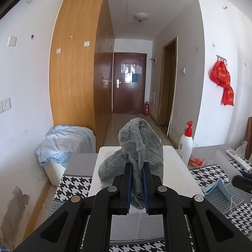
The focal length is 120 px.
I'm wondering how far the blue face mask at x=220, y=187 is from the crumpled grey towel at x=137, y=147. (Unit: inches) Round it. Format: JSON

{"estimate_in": 16}

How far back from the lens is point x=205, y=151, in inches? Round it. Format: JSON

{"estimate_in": 21}

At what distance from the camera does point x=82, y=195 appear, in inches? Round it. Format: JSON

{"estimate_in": 12}

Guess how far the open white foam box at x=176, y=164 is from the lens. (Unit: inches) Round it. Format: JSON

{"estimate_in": 8}

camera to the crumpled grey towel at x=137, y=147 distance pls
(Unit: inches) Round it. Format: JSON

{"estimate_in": 4}

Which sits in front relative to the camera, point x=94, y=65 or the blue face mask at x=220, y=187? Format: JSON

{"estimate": "blue face mask at x=220, y=187"}

